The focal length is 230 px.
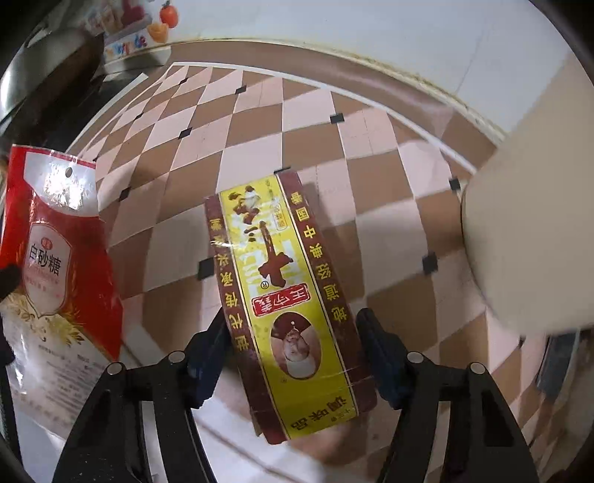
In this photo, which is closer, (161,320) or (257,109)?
(161,320)

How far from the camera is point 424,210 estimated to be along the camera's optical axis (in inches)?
3.90

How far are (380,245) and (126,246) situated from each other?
0.132 meters

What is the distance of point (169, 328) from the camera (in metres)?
0.087

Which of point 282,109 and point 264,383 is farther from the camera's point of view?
point 282,109

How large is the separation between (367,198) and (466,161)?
7.7 cm

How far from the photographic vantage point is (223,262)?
0.256ft

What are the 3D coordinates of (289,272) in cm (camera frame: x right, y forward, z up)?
(-0.2, 7.6, -0.7)

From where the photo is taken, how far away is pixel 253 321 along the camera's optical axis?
71mm

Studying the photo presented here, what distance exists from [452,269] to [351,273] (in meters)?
0.050

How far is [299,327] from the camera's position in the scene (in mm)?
70

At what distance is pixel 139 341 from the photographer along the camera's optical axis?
8.4cm

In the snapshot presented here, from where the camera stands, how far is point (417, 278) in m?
0.089

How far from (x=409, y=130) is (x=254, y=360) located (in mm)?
147

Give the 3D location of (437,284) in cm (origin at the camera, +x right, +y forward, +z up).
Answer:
(6.2, 8.7, -1.4)

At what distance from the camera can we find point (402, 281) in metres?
0.089

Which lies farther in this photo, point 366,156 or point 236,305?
point 366,156

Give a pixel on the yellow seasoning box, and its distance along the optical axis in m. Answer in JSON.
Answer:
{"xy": [286, 297], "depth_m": 0.073}
